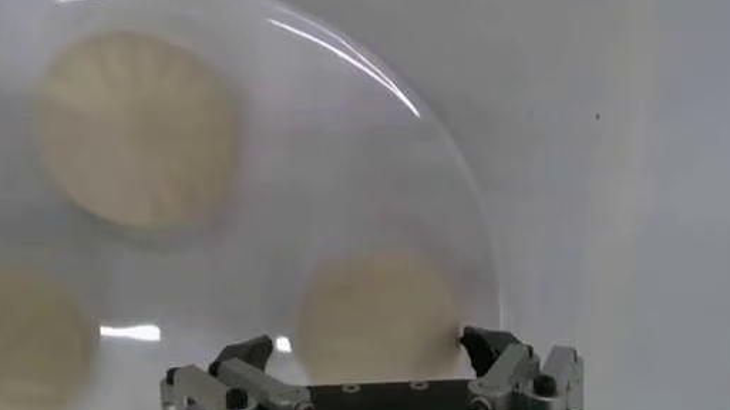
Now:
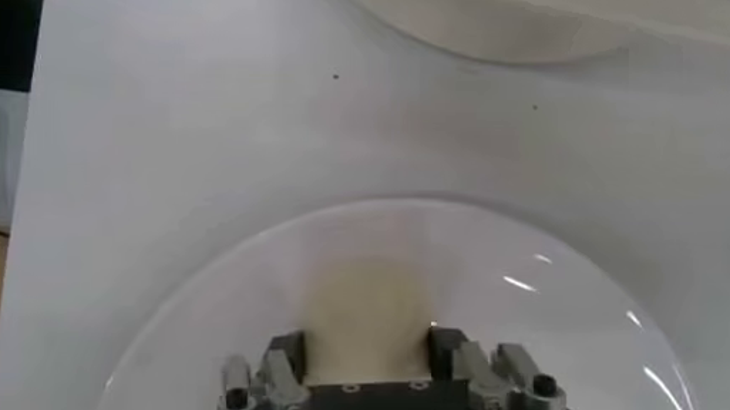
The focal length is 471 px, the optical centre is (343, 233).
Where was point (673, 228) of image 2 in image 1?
[479, 69]
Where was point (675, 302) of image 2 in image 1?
[479, 140]
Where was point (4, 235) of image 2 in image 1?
out of view
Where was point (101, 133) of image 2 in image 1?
out of view
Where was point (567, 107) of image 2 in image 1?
out of view
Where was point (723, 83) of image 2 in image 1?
out of view
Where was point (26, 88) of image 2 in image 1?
out of view
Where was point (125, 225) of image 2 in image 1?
out of view
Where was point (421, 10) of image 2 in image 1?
out of view
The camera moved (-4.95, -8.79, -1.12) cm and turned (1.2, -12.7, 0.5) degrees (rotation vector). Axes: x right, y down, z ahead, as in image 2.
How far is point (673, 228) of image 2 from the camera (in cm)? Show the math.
In image 1: (479, 69)
Lens distortion: small
With the camera's turn undone = (479, 69) rotated by (-1.2, 12.7, -0.5) degrees = (599, 63)
Disparity in y = 63 − 228 = -165 px
Pixels from centre = 63 − 233 = -170 px
Depth = (focal length × move down − pixels from centre × move ahead) / disparity = (471 × (-8.79) − (-170) × (-1.12)) / (-165) = (-4140.09 − 190.4) / (-165) = -4330.49 / (-165) = 26.2 cm
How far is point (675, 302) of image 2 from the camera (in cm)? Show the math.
In image 1: (479, 140)
Lens distortion: small
With the camera's turn undone = (479, 140) rotated by (-1.2, 12.7, -0.5) degrees = (600, 140)
Disparity in y = 140 − 302 = -162 px
Pixels from centre = 140 − 233 = -93 px
Depth = (focal length × move down − pixels from centre × move ahead) / disparity = (471 × (-8.79) − (-93) × (-1.12)) / (-162) = (-4140.09 − 104.16) / (-162) = -4244.25 / (-162) = 26.2 cm
